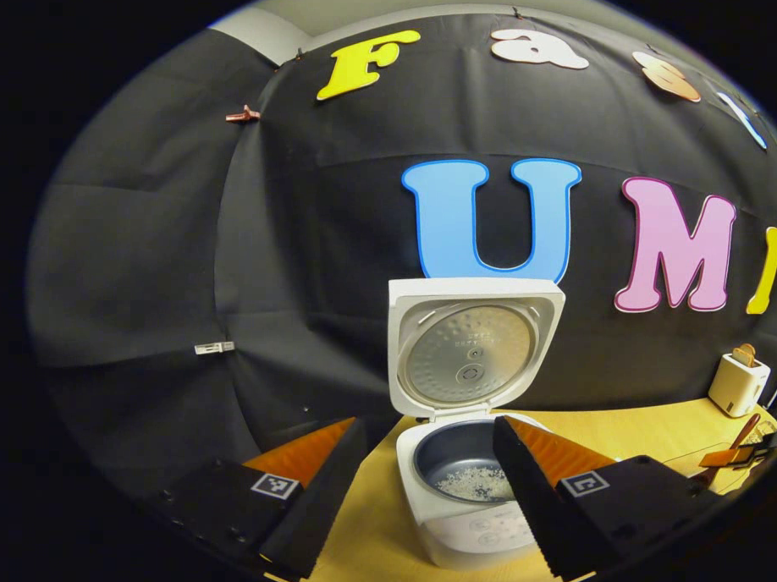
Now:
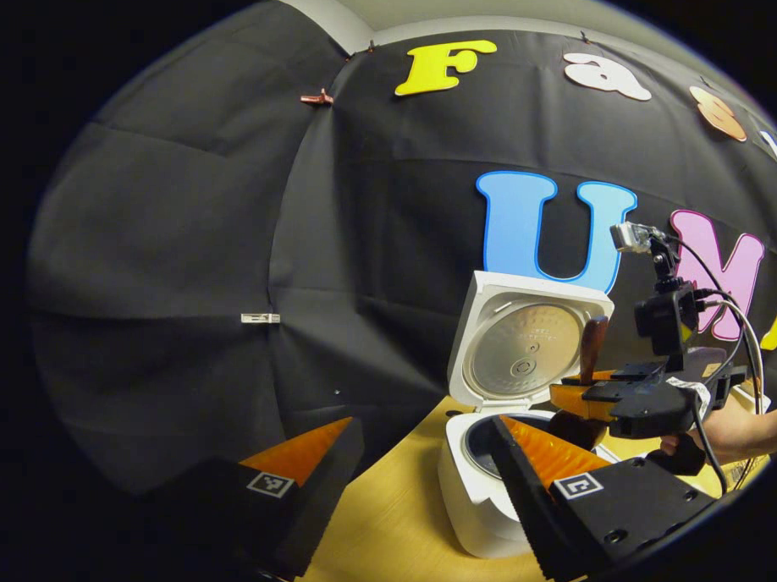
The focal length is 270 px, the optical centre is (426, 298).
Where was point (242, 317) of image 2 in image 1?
[196, 349]
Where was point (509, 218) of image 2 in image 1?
[441, 211]
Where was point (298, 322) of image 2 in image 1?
[253, 346]
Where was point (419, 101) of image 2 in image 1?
[340, 103]
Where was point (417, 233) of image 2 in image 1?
[350, 240]
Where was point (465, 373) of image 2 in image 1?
[405, 388]
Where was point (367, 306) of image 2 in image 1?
[317, 321]
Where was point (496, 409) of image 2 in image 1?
[452, 418]
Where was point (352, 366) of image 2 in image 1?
[315, 382]
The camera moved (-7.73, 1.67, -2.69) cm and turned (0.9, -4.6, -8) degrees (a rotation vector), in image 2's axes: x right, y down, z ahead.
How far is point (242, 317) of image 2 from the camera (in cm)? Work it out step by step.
Match in image 1: (196, 349)
Lens distortion: too large to triangulate
Estimated depth ≈ 50.0 cm
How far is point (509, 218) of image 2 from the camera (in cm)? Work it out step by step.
Match in image 1: (441, 211)
Lens distortion: too large to triangulate
Estimated depth ≈ 50.8 cm
